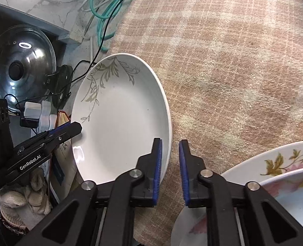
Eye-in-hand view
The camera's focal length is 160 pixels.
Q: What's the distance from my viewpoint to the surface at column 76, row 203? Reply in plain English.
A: 6.3 cm from the camera.
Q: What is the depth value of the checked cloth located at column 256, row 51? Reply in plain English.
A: The camera is 10.0 cm from the checked cloth located at column 256, row 51.
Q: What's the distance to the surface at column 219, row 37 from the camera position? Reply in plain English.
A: It's 12.1 cm away.
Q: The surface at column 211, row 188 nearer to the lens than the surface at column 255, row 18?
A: yes
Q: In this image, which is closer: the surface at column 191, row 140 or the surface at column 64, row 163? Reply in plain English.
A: Closer: the surface at column 191, row 140
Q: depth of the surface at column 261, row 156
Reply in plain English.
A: 7.9 cm, roughly.
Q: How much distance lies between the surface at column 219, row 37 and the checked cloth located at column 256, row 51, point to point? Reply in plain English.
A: About 3.9 cm, straight-line.
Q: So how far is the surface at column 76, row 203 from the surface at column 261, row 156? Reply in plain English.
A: Somewhere around 10.9 cm.
